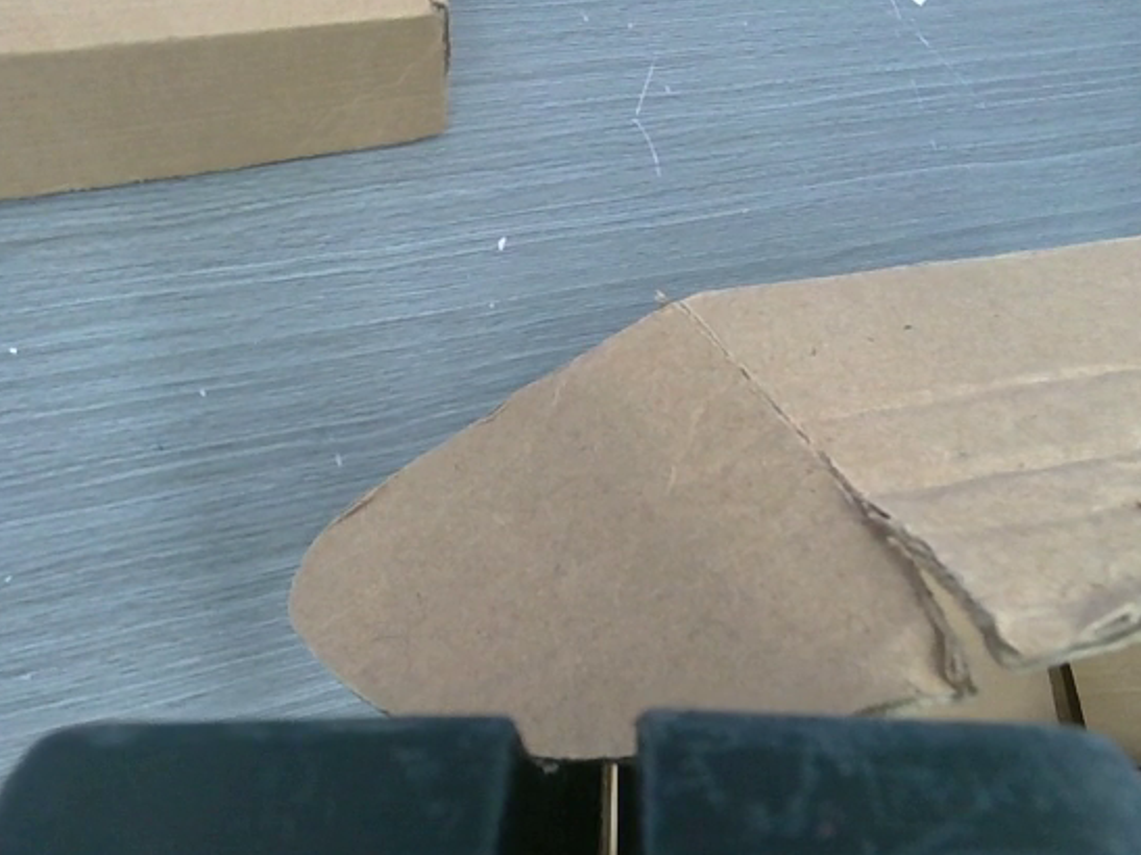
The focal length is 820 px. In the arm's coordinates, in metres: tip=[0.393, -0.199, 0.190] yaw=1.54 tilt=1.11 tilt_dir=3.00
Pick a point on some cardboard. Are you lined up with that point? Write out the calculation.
Cardboard: at (88, 86)
Spot straight below the gripper: (508, 624)
Error right in the image: about -0.152 m
Error up in the image: about 0.170 m
Image right, in the arm's axes = (cos(yaw), sin(yaw)) = (cos(1.54), sin(1.54)) = (0.031, 1.000)
Image up, in the arm's axes = (-sin(yaw), cos(yaw)) = (-1.000, 0.031)
Move = error right * image right + error up * image up = -0.152 * (0.031, 1.000) + 0.170 * (-1.000, 0.031) = (-0.175, -0.147) m
Target = tip + move = (0.393, -0.199) + (-0.175, -0.147) = (0.218, -0.346) m
Length of the move = sqrt((-0.175)^2 + (-0.147)^2) = 0.229 m
Lined up (within 0.02 m)? 0.229 >= 0.02, so no
